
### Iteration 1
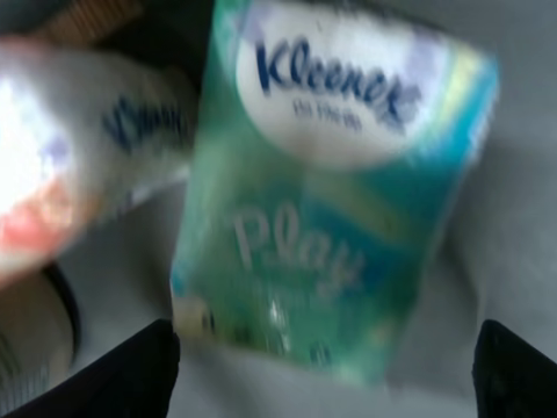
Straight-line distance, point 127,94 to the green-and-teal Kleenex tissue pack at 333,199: 4.1 centimeters.
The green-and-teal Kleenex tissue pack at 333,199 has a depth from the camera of 7.0 centimeters.

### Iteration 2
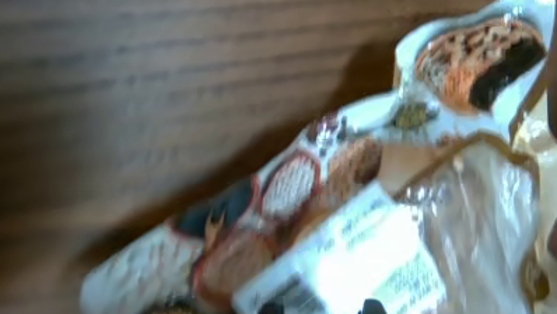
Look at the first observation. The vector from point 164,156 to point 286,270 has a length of 3.3 centimeters.
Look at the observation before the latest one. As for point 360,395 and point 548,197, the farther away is point 360,395.
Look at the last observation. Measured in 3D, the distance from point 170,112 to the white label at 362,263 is 6.4 centimeters.
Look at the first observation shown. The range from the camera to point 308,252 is 7.3 centimeters.
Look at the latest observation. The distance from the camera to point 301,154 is 12.4 centimeters.
